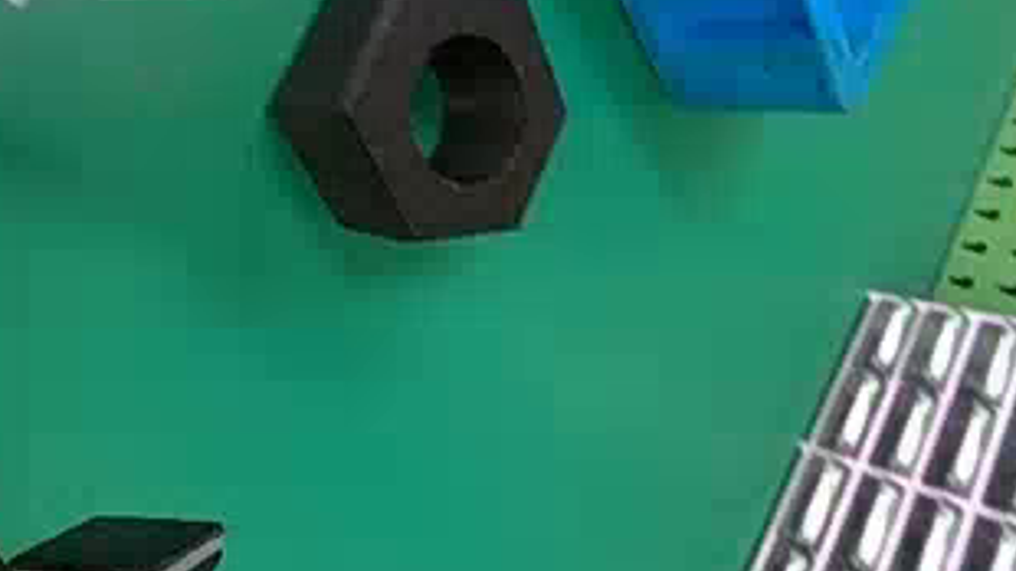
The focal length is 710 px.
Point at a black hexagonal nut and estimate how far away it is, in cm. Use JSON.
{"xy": [404, 21], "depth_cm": 21.3}
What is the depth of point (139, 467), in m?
0.222
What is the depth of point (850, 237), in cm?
60.7
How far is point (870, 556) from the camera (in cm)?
52.7
